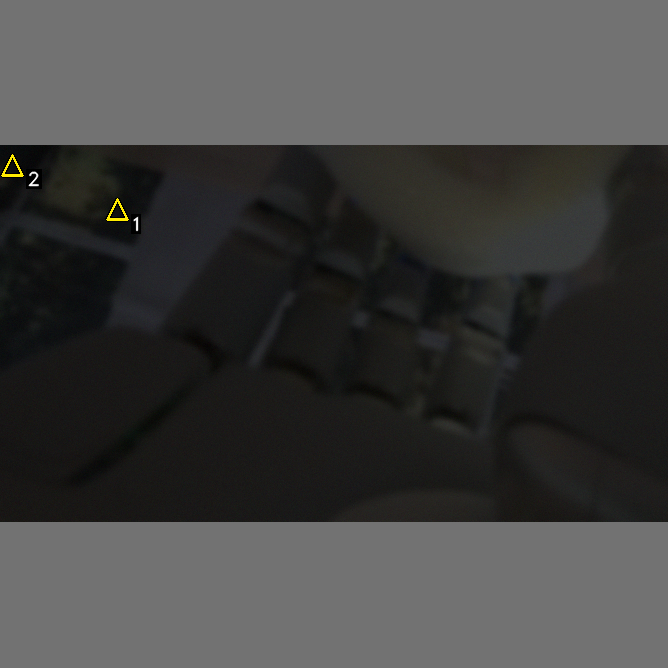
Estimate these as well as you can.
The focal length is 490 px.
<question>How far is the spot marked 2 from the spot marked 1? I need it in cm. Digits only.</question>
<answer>16.6</answer>
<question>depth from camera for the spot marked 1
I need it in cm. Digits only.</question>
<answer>52.3</answer>
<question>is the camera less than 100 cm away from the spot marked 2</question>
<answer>yes</answer>
